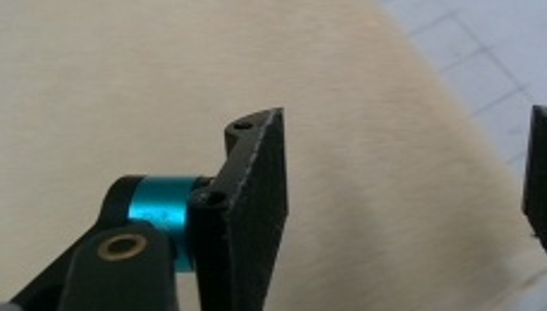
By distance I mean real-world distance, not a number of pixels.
### How far would I have to move to get from pixel (242,259) to pixel (127,116) in a straight line? Answer in a sentence.
Measured point to point, pixel (242,259) and pixel (127,116) are 0.122 m apart.

### is pixel (242,259) more distant from the lens than pixel (127,116)
No

### Camera distance of pixel (123,137)? Answer in a sentence.
Seen from the camera, pixel (123,137) lies at a depth of 0.184 m.

### Pixel (115,235) and pixel (123,137): distance? Answer in a sentence.
From pixel (115,235) to pixel (123,137) it is 0.115 m.

